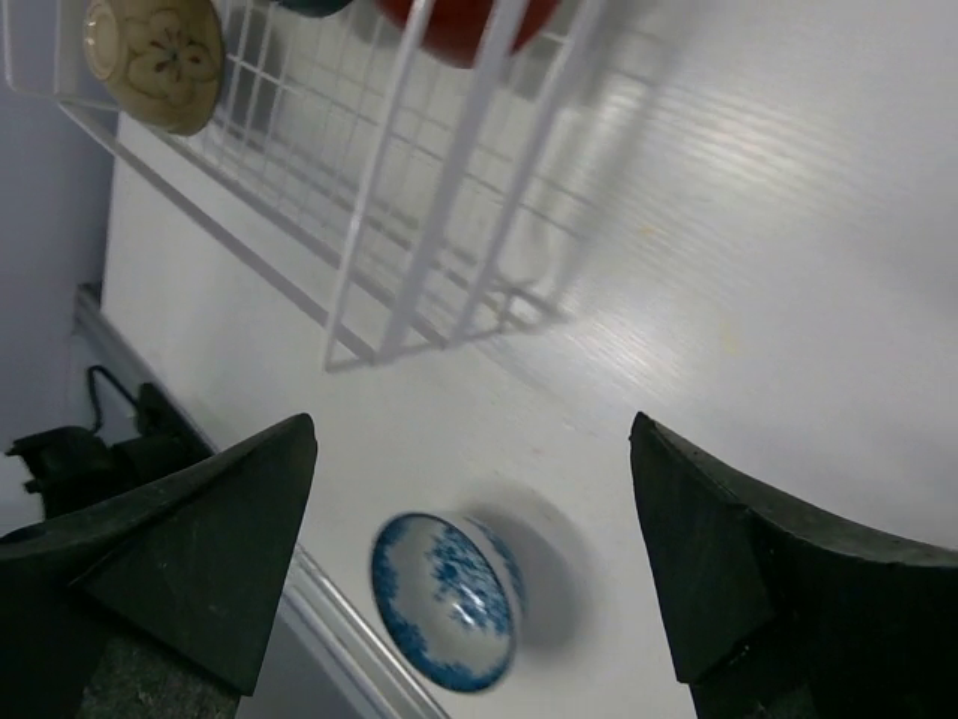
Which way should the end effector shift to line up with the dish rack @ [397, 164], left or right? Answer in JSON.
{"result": "left"}
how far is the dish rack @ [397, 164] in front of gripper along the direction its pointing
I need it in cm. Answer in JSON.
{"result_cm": 28.2}
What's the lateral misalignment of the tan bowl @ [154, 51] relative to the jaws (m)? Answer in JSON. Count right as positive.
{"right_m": -0.231}
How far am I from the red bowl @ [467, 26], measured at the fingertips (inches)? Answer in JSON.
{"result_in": 8.3}
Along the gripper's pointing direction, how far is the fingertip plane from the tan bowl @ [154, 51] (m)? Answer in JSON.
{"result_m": 0.338}
